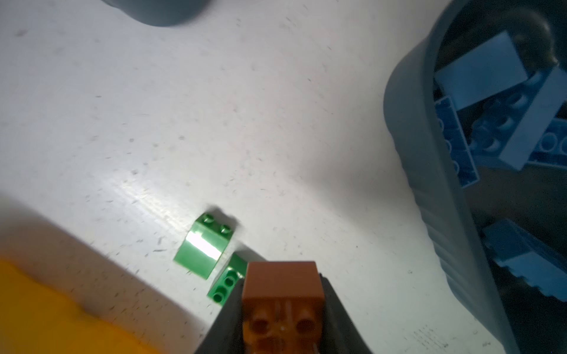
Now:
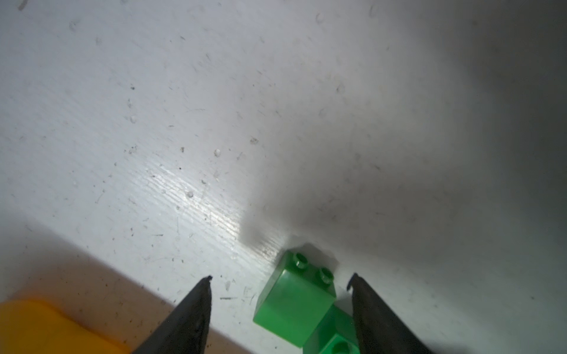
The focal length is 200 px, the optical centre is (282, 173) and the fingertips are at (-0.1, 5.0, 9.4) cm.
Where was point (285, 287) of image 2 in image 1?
[196, 234]
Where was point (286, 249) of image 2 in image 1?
[201, 213]
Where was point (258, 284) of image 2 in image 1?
[182, 239]
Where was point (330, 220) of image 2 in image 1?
[232, 193]
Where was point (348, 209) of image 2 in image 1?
[242, 186]
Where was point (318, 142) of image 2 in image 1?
[223, 141]
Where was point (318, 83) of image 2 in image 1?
[223, 105]
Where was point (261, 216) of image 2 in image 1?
[186, 189]
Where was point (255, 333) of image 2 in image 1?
[179, 278]
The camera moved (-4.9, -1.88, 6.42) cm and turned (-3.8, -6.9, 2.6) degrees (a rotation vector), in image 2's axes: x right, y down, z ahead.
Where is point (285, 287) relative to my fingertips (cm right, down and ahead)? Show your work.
Same point in image 1: (196, 234)
Lens distortion: small
Without the rotation = (196, 234) rotated by (3.8, 6.9, -2.6) degrees = (227, 221)
Parallax in y = 221 - 287 = -66 px
Pixels from centre = 221 - 173 = 48 px
Depth = (focal length * move down - pixels from centre * move ahead) / parallax = (200 * (-1.88) - 48 * 6.42) / (-66) = (-376 - 308.16) / (-66) = -684.16 / (-66) = 10.4 cm
Right of the camera: about 0.2 cm
Down from the camera: about 5.6 cm
From the fingertips = (right, down, depth) - fingertips = (0.2, 5.6, 10.4) - (-0.1, 5.0, 9.4) = (0.3, 0.6, 1.0) cm
Between the fingers? maybe
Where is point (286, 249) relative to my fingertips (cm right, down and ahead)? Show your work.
Same point in image 1: (201, 213)
Lens distortion: small
Without the rotation = (201, 213) rotated by (3.8, 6.9, -2.6) degrees = (230, 201)
Parallax in x = 230 - 286 = -56 px
Pixels from centre = 230 - 282 = -52 px
Depth = (focal length * move right - pixels from centre * move ahead) / parallax = (200 * (-4.9) - (-52) * 6.42) / (-56) = (-980 - (-333.84)) / (-56) = -646.16 / (-56) = 11.5 cm
Right of the camera: about 0.2 cm
Down from the camera: about 4.1 cm
From the fingertips = (right, down, depth) - fingertips = (0.2, 4.1, 11.5) - (-0.1, 5.0, 9.4) = (0.3, -0.9, 2.1) cm
Between the fingers? no
